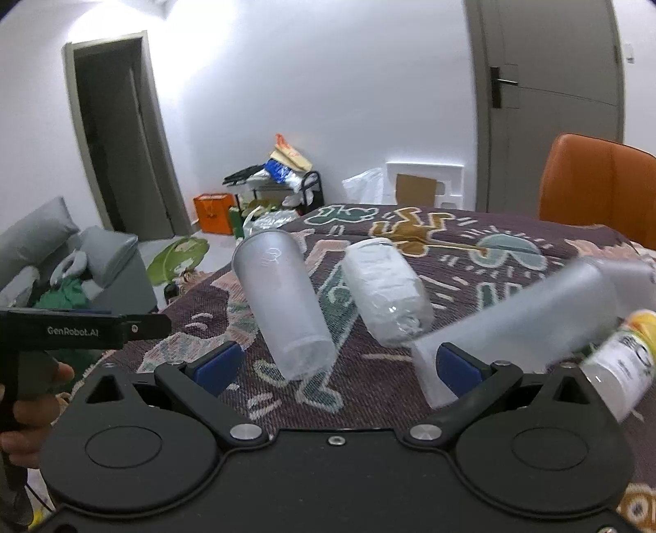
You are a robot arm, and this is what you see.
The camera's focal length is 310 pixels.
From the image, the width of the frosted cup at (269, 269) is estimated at 62 mm.
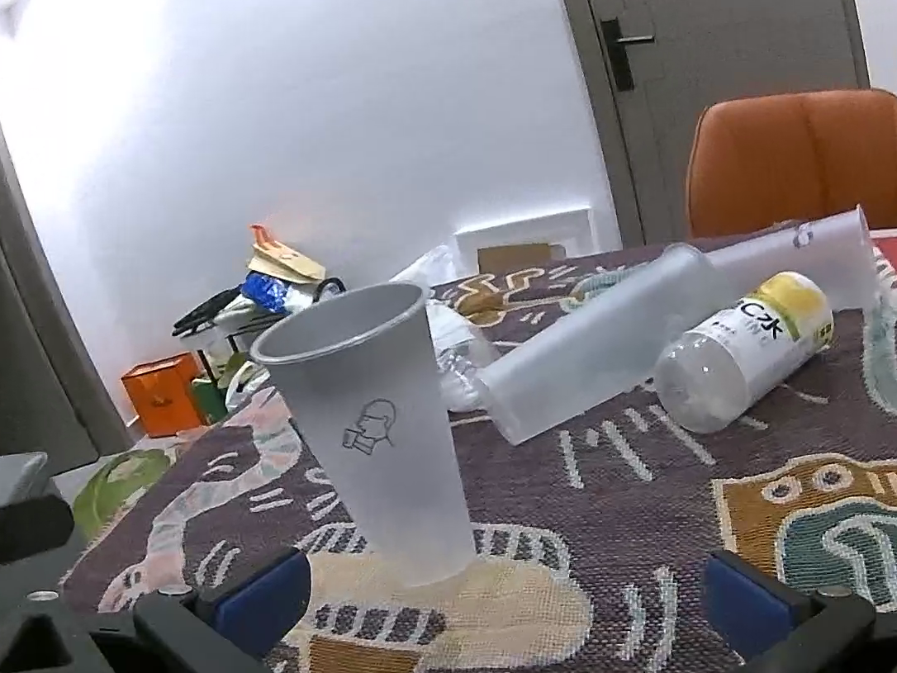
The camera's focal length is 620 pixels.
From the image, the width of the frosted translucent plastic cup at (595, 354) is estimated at 66 mm.
